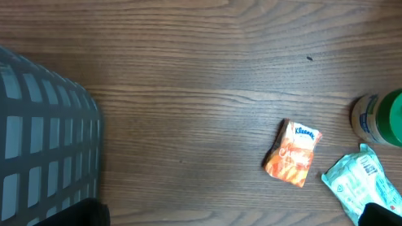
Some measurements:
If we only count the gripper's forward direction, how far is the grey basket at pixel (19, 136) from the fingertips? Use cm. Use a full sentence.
The remaining forward travel before the fingers are even with the grey basket at pixel (19, 136) is 7.9 centimetres.
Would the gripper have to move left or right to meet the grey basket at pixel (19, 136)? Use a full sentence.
Relative to my fingers, the grey basket at pixel (19, 136) is on my left.
